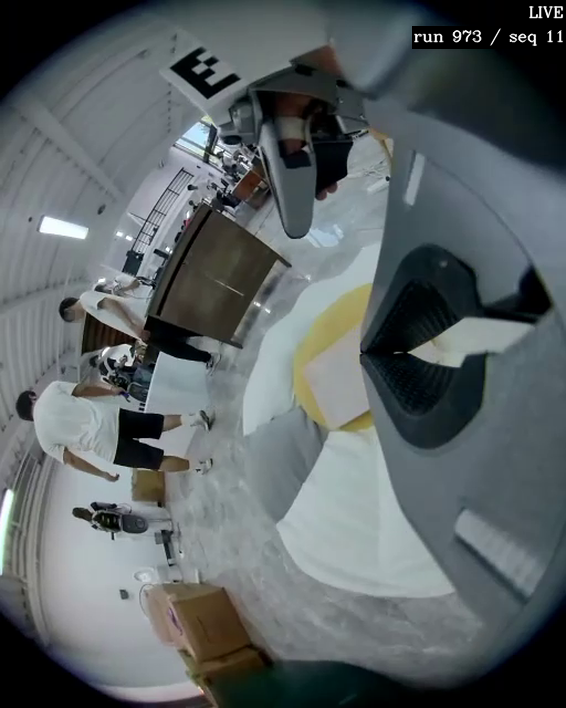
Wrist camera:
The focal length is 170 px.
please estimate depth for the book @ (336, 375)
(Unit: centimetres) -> 36.1 cm.
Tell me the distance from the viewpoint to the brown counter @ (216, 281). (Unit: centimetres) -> 97.8 cm.
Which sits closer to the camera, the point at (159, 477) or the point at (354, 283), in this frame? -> The point at (354, 283).
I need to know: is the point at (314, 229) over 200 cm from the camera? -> No.
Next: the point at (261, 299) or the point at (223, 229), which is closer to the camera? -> The point at (223, 229).
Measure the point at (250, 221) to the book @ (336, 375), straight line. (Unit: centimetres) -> 424.7 cm.
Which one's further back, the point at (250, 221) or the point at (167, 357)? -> The point at (250, 221).
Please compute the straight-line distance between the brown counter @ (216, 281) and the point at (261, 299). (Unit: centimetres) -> 43.5 cm.
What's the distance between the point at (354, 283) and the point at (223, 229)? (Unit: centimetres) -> 87.5 cm.
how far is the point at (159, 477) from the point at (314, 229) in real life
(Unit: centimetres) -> 430.0 cm.
